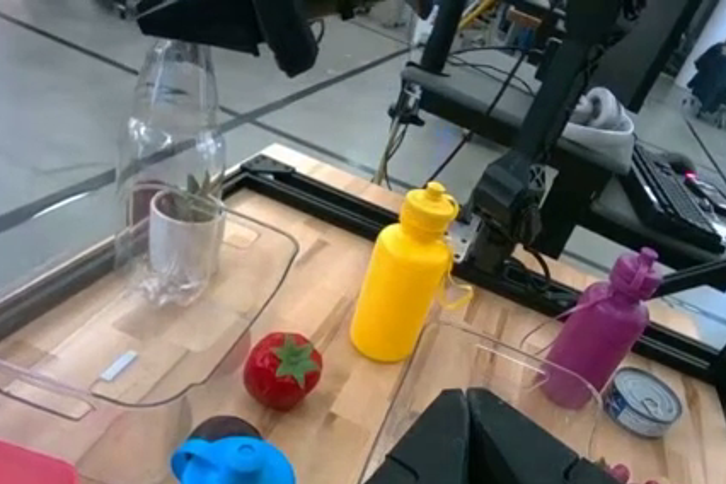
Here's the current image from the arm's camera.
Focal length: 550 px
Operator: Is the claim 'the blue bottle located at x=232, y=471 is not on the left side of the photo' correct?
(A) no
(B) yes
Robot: A
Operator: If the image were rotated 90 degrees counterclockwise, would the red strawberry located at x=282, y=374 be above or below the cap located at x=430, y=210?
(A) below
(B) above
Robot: A
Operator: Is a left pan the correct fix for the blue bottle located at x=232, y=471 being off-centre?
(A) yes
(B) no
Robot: A
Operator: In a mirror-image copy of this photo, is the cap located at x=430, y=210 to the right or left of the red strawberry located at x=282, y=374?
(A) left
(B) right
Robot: A
